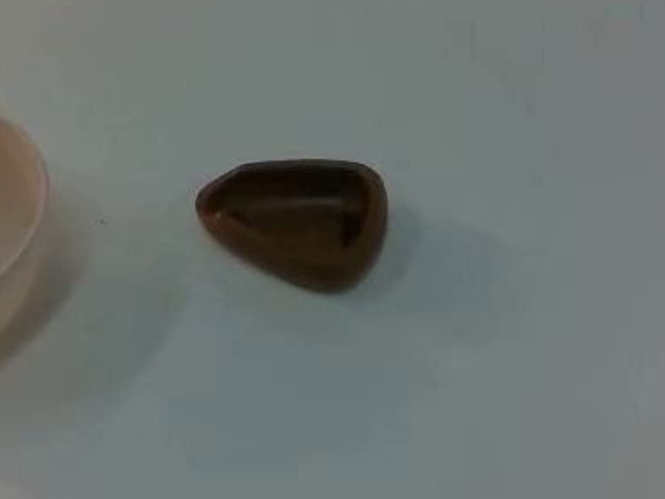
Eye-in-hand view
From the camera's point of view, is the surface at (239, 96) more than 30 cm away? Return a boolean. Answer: True
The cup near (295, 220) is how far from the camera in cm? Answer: 52.6 cm.
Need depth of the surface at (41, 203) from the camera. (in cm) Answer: 44.3 cm.
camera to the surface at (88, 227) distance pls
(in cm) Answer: 53.6 cm.
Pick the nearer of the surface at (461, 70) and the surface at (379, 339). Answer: The surface at (379, 339).
